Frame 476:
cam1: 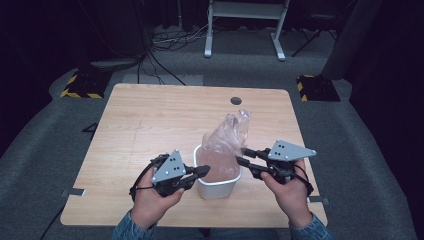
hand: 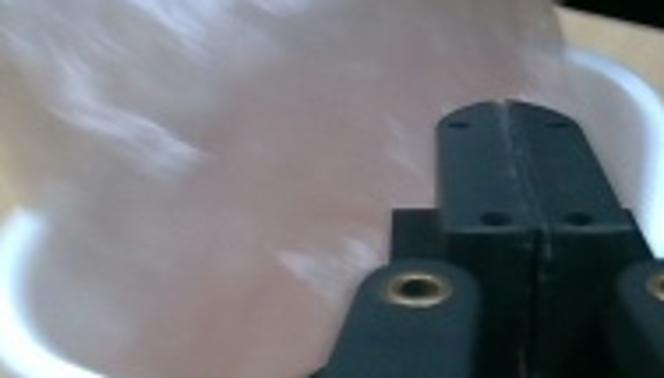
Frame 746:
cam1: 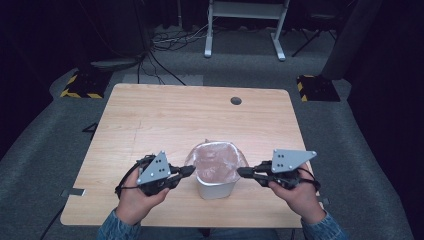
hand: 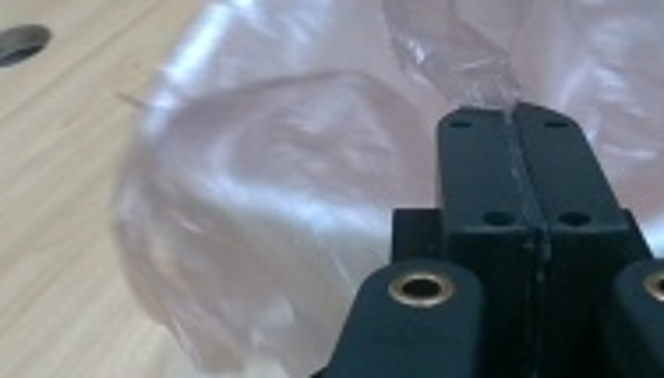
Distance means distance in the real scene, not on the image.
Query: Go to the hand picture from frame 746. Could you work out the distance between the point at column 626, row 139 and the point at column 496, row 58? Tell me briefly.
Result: I get 3 centimetres.
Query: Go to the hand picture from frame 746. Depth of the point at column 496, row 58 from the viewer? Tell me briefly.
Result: Maybe 16 centimetres.
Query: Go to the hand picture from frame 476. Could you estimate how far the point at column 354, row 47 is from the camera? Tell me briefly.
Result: Maybe 17 centimetres.
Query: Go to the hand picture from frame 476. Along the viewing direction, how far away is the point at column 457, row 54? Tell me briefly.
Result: Estimated at 18 centimetres.
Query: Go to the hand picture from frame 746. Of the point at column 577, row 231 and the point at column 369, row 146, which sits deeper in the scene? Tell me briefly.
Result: the point at column 369, row 146
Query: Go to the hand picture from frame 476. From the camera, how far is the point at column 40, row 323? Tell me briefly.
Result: Depth: 15 centimetres.
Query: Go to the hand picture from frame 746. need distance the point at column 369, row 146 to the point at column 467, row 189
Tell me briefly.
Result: About 8 centimetres apart.
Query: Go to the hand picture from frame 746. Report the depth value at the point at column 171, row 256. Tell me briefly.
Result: About 18 centimetres from the camera.
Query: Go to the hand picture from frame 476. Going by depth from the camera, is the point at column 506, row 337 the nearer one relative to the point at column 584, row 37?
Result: Yes
